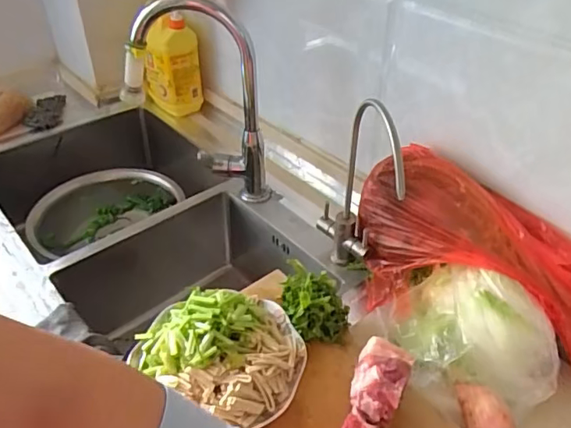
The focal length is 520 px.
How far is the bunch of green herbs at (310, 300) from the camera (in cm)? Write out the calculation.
Edge pixels: (305, 267), (305, 341)
Physical span ≈ 10.0 cm
Span in the image = 341 - 267 = 74 px
Depth = focal length * physical span / span in the image = 520 * 10.0 / 74 = 70.3 cm
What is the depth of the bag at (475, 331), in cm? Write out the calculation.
Edge pixels: (392, 338), (556, 338)
Physical span ≈ 20.7 cm
Span in the image = 556 - 392 = 164 px
Depth = focal length * physical span / span in the image = 520 * 20.7 / 164 = 65.6 cm
